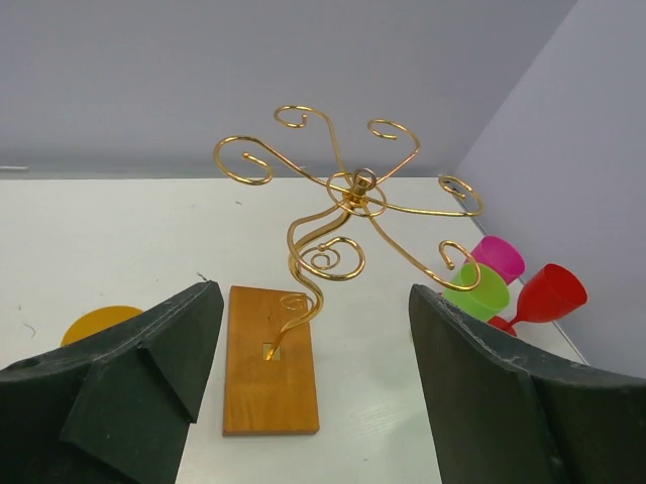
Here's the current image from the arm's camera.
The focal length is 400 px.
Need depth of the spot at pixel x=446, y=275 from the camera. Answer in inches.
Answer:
31.9
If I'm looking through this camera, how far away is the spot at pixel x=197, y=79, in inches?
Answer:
25.3
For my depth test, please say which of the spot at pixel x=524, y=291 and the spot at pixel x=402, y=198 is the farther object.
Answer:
spot at pixel x=402, y=198
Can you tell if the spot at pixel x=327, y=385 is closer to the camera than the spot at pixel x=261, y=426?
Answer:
nope
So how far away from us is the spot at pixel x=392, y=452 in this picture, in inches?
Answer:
21.1
